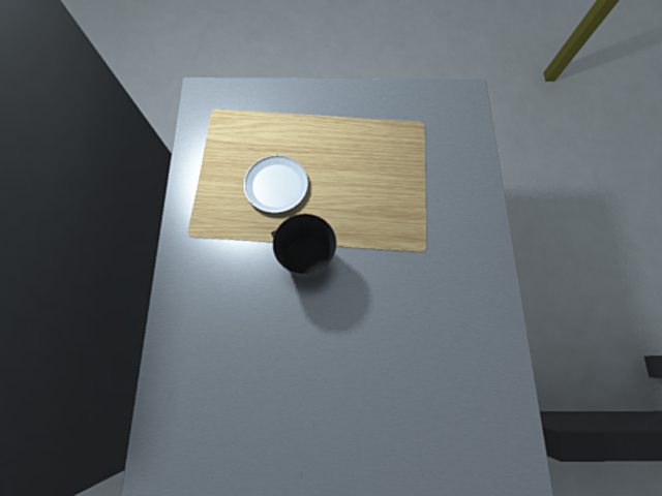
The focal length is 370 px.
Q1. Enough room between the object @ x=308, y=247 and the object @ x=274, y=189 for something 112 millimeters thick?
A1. no

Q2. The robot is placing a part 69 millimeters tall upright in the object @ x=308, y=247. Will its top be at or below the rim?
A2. yes

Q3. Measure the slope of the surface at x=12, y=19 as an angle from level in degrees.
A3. 90

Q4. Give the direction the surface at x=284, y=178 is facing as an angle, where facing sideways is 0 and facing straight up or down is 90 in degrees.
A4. 90

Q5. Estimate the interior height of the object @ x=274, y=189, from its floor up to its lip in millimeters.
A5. 15

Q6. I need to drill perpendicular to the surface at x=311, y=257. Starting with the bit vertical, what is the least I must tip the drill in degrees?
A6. 0

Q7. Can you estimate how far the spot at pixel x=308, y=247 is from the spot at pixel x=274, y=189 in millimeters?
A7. 191

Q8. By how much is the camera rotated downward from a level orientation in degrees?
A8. 72

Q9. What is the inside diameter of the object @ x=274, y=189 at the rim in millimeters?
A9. 168

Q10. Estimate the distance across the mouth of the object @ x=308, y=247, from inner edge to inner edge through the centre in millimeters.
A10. 144

